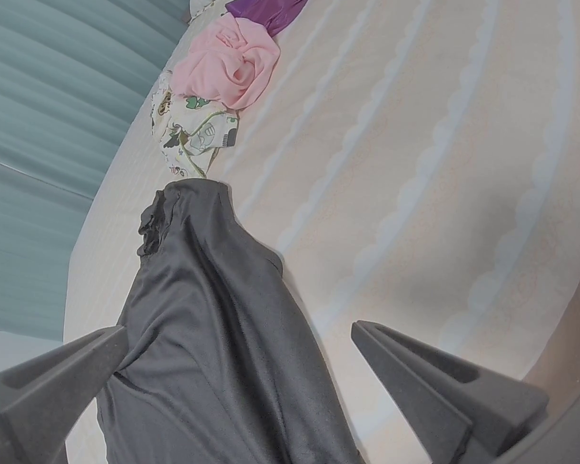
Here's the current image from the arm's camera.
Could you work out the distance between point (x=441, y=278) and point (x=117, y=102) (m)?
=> Approximately 1.712 m.
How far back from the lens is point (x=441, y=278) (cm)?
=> Approximately 15.3 cm.
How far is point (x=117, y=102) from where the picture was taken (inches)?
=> Approximately 44.8 in.
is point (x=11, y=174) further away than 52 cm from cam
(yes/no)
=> Yes.
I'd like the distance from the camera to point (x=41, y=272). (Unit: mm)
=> Approximately 1299 mm.
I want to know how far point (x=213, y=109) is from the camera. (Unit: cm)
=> Approximately 32.8 cm.
